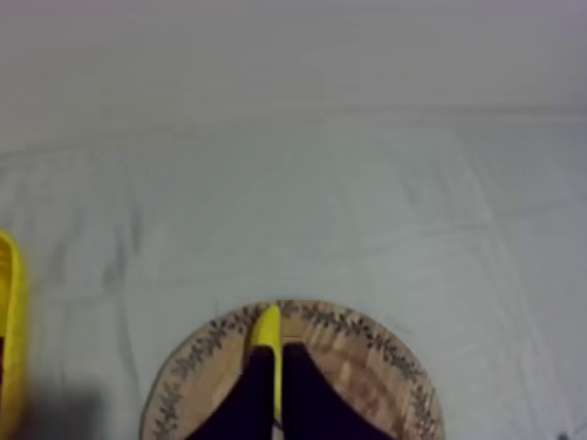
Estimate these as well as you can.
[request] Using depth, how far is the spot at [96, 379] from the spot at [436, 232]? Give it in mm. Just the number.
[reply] 463
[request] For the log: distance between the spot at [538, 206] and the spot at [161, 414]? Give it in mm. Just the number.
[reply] 621
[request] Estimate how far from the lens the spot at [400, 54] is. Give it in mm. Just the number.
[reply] 574
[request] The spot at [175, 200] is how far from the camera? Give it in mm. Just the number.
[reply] 555
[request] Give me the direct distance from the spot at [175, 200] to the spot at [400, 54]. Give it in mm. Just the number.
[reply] 356
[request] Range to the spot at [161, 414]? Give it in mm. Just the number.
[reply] 422
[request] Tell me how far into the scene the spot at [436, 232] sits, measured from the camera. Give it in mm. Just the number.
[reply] 598
